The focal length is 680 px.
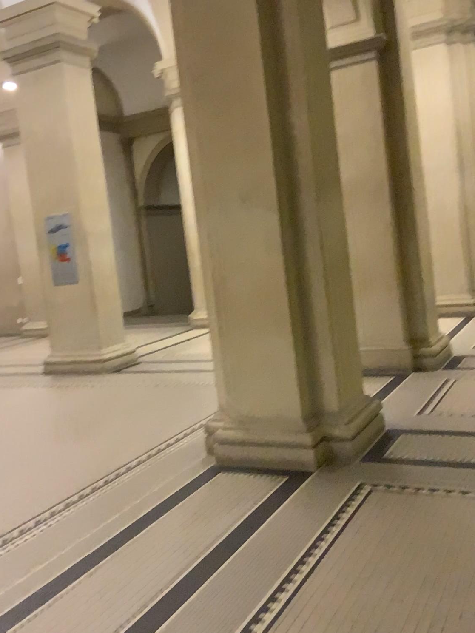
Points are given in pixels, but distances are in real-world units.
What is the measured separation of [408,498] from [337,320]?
1.25 meters

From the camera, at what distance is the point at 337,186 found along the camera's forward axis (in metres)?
4.60

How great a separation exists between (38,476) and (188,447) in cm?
106

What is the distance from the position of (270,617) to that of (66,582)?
1027 mm

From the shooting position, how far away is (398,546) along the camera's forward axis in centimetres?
314

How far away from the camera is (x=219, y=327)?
14.9ft

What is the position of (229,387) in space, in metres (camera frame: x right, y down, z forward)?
(-0.05, 0.47, 4.58)

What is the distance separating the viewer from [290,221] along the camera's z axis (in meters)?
4.28

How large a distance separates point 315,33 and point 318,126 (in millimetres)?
597

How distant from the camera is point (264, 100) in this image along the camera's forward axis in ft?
13.7

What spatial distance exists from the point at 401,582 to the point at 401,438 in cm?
192

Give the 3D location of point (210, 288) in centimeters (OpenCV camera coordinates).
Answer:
(-18, -19, 454)

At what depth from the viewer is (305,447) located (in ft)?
14.2

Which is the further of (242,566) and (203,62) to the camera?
(203,62)

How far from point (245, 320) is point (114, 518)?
145 centimetres

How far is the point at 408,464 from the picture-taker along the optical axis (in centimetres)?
421

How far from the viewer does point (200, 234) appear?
4494 millimetres

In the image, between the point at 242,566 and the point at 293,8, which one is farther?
the point at 293,8

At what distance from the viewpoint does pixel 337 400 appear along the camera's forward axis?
4.49 m

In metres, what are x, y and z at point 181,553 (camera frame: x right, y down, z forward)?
(-0.27, 1.13, 3.31)
